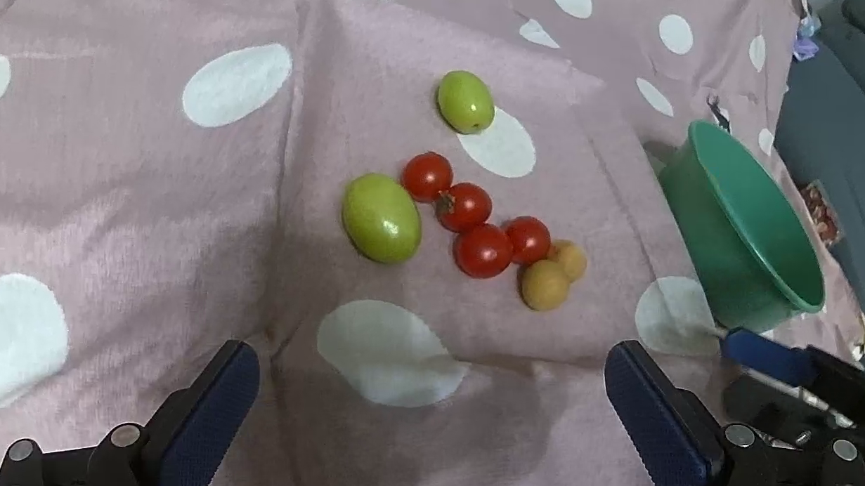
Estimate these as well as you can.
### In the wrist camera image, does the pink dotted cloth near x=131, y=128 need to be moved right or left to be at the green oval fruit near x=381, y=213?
Right.

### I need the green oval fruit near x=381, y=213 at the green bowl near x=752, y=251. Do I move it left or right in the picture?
Right.

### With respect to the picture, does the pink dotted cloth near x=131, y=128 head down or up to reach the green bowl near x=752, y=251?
Down.

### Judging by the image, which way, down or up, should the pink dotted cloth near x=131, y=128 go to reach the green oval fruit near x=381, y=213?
Down.

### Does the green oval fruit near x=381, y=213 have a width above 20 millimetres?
Yep.

